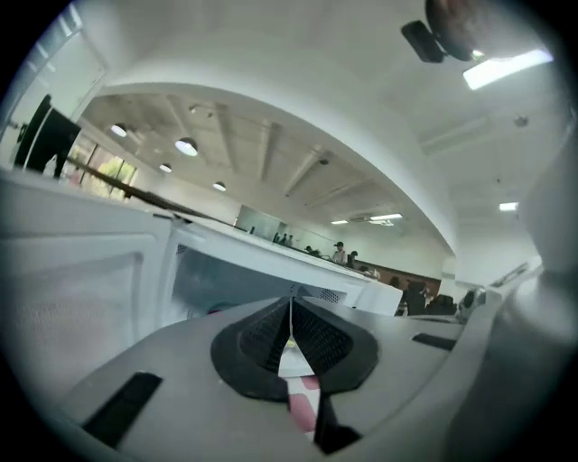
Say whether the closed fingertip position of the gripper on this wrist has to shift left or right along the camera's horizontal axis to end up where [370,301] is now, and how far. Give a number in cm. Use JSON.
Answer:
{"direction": "right", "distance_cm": 14.4}

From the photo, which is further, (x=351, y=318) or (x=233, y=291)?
(x=233, y=291)

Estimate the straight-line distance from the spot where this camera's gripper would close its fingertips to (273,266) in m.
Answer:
0.077

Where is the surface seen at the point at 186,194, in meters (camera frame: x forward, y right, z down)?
(4.593, -4.085, -1.389)

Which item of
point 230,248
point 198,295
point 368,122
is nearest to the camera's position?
point 230,248

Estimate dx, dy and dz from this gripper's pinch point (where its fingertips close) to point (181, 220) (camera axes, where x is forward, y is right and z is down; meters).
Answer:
(0.034, -0.141, -0.064)

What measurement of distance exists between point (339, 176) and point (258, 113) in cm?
278.2

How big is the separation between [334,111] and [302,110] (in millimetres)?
407

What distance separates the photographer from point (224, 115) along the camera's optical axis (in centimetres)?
249.7

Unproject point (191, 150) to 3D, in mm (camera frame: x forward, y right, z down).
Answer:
(2300, -2097, -1696)

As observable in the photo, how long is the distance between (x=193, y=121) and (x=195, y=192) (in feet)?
9.328

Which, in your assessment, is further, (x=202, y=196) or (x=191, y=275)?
(x=202, y=196)

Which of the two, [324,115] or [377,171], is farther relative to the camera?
[377,171]

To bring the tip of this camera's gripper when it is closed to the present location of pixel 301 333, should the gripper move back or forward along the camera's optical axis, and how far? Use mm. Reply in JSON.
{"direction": "back", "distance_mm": 25}

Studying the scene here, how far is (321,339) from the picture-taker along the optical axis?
65 mm

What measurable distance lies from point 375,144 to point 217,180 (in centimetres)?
538.0

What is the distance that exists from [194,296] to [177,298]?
0.075m

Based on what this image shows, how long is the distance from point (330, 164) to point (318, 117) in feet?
6.799

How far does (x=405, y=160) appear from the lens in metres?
1.530

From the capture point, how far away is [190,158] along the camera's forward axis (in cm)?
431.1

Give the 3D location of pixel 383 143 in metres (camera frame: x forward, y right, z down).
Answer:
(1.409, 1.248, -1.144)

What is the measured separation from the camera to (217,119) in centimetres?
250.3

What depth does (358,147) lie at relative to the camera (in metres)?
1.300

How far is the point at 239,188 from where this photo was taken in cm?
528.3

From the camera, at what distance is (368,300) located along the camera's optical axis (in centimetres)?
21.8

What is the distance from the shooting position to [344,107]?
1241mm

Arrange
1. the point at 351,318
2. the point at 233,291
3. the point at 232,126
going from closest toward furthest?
the point at 351,318 → the point at 233,291 → the point at 232,126
